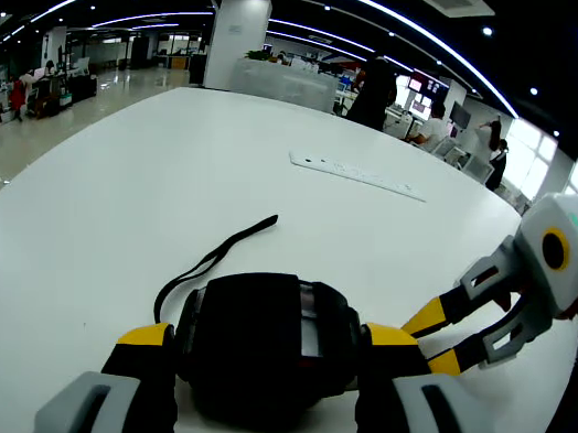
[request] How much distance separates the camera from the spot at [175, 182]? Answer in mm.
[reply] It's about 266 millimeters away.
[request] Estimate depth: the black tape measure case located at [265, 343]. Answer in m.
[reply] About 0.071 meters.
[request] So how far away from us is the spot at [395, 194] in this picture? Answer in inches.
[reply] Roughly 16.6 inches.
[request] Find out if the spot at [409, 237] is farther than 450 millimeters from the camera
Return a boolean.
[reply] False
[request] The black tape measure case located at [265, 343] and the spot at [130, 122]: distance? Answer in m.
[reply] About 0.527 meters apart.
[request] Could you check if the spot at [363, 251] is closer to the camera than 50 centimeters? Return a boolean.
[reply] True
